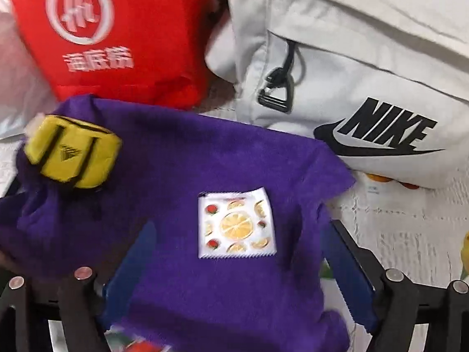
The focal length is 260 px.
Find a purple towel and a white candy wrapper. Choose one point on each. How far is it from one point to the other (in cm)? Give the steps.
Purple towel: pixel (244, 312), depth ≈ 17.4 cm
White candy wrapper: pixel (234, 221), depth ≈ 22.2 cm
Offset in the image plane ≈ 6.7 cm
Depth offset = 22.2 − 17.4 = 4.8 cm
Distance = √(offset in the image plane² + depth offset²) = √(6.7² + 4.8²) = 8.2 cm
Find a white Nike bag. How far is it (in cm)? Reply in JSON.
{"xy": [338, 58], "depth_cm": 18.1}
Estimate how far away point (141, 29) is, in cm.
21.2
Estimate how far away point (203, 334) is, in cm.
15.3
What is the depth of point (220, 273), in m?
0.195
